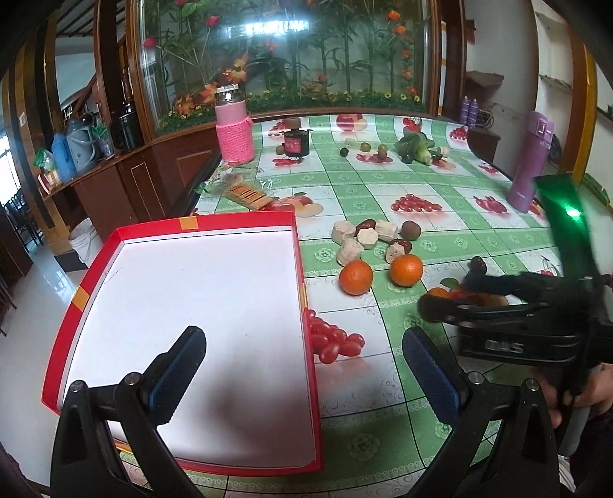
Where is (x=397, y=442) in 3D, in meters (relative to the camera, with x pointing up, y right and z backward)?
(-0.132, 0.067, -0.122)

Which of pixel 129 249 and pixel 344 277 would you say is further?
pixel 129 249

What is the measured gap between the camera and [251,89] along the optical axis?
41.57 inches

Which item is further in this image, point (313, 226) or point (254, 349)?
point (313, 226)

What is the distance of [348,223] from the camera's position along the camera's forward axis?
0.912ft

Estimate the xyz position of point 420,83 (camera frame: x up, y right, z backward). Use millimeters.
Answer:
(1149, 758, -1092)

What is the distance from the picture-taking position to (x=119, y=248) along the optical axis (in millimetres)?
262

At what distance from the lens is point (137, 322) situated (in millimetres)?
187

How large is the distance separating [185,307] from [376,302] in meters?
0.184

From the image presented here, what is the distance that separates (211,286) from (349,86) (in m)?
1.424

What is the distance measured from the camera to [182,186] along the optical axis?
128.3 cm

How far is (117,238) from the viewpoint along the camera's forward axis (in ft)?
0.845

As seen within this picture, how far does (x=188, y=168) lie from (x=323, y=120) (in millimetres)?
988

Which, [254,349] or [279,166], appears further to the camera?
[279,166]

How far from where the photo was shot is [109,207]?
1.072 m

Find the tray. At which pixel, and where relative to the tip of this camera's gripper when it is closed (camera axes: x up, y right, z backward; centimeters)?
(114, 244), offset (5.4, -26.5, -12.1)

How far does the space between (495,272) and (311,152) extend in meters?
0.460

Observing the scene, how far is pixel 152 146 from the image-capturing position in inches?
41.45
